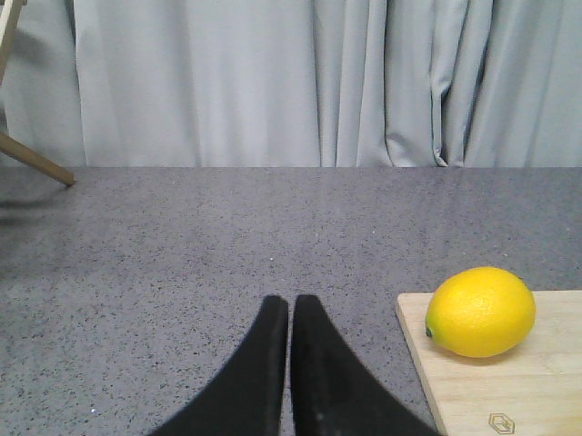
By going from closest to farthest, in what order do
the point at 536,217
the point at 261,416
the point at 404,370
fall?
1. the point at 261,416
2. the point at 404,370
3. the point at 536,217

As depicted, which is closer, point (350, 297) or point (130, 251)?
point (350, 297)

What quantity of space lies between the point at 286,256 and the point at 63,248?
25.6 centimetres

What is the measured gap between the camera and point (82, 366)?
36.8 cm

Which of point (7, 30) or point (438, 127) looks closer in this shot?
point (7, 30)

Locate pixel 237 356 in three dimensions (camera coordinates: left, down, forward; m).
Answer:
(0.010, 0.028, 0.080)

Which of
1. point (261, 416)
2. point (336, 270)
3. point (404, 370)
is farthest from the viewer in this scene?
point (336, 270)

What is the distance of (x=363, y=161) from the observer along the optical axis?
730 mm

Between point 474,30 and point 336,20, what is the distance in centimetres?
18.9

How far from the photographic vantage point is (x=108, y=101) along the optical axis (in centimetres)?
66.0

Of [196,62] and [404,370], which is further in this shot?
[196,62]

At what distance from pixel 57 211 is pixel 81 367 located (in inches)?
11.31

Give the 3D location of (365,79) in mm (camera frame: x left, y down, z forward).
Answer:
(-108, -176, 658)

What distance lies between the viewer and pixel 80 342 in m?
0.391

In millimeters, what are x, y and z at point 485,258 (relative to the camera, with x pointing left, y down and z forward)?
(-222, 67, 518)

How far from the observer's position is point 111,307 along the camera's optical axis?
43.0 centimetres

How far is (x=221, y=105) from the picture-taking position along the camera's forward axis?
2.233 feet

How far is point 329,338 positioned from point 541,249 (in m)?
0.534

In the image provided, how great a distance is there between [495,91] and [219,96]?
0.410 metres

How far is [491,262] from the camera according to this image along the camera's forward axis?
0.511 metres

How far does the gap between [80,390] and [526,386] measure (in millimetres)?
336

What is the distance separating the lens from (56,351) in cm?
38.2

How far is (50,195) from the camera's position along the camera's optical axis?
624 millimetres
